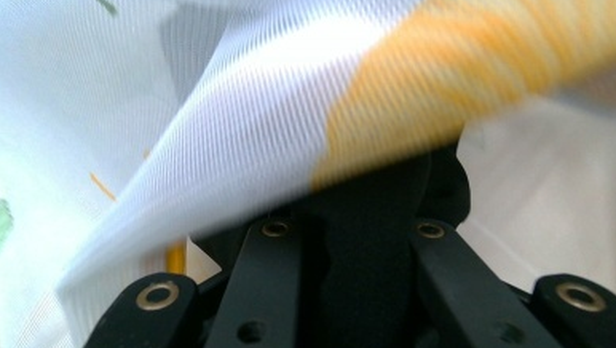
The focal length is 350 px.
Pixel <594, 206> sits 7 inches from the camera.
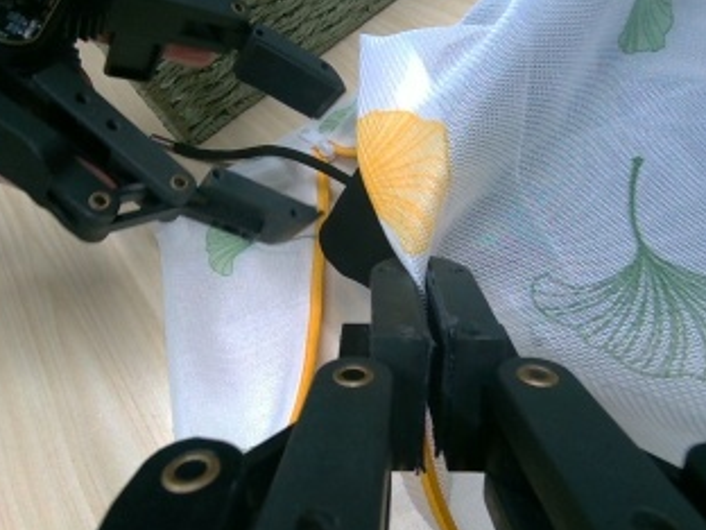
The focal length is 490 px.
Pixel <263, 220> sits 7 inches from the camera.
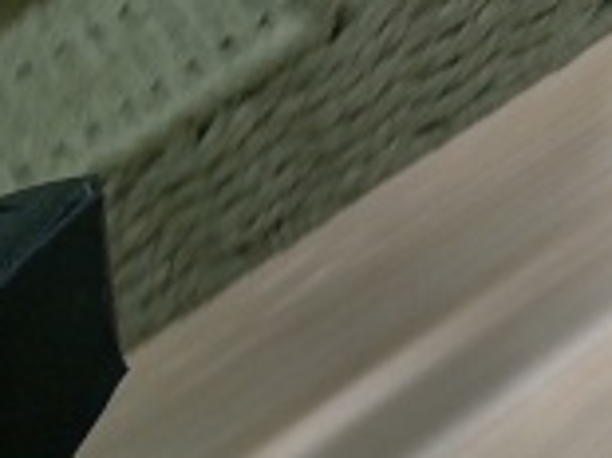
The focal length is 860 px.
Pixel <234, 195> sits 7 inches from the camera.
